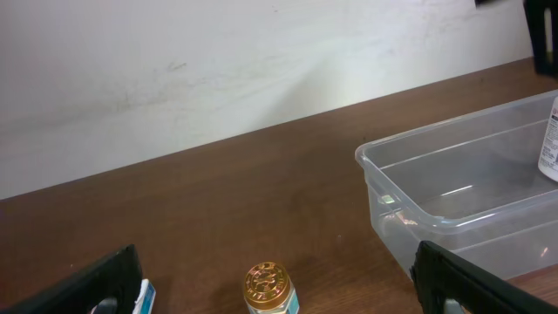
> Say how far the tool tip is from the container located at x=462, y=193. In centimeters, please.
33.5 centimeters.
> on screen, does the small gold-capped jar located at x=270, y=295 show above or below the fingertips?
Below.
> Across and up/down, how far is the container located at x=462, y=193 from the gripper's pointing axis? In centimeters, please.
Right by 22.3 centimeters, then down by 11.9 centimeters.
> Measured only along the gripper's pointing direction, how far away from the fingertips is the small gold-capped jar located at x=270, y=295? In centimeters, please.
7.7 centimeters.
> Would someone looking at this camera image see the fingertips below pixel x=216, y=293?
No.
